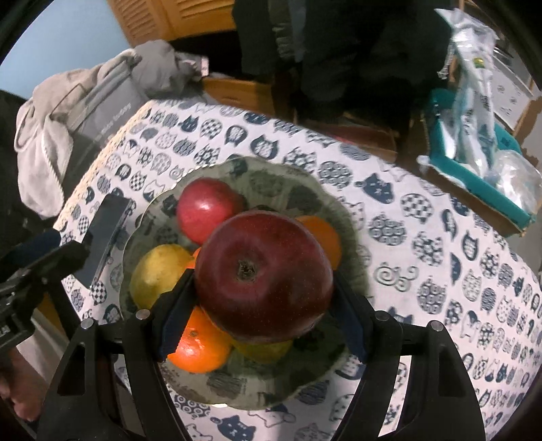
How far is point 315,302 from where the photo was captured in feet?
0.281

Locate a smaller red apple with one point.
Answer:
(206, 210)

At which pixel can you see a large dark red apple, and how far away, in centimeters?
[264,276], 8.3 centimeters

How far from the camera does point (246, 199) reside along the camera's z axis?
252 millimetres

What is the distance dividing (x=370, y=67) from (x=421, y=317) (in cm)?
48.0

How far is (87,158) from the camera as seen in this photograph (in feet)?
1.132

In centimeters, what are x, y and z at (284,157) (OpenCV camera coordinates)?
(2.9, -7.8, 25.4)

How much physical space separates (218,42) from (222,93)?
0.241 metres

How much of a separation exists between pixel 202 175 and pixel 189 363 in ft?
0.663

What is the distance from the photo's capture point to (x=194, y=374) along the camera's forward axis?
16.7cm

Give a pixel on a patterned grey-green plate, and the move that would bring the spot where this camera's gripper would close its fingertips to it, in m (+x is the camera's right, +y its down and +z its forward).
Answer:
(271, 390), offset (0.008, 0.130, 0.025)

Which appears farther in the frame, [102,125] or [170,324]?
[102,125]

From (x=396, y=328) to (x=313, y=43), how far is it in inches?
16.71

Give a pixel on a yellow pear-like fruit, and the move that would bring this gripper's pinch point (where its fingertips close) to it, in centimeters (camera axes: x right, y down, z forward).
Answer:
[155,274], offset (-9.6, 1.2, 3.5)

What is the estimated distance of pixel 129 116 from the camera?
0.394 meters

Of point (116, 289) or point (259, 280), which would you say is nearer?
point (259, 280)

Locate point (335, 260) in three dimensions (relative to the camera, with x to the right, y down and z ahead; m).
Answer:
(0.058, 0.032, 0.156)

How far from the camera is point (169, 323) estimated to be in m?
0.071

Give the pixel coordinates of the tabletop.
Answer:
(440, 272)

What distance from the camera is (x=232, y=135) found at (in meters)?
0.280

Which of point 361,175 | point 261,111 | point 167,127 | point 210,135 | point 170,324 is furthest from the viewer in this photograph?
point 261,111

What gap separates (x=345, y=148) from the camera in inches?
9.16
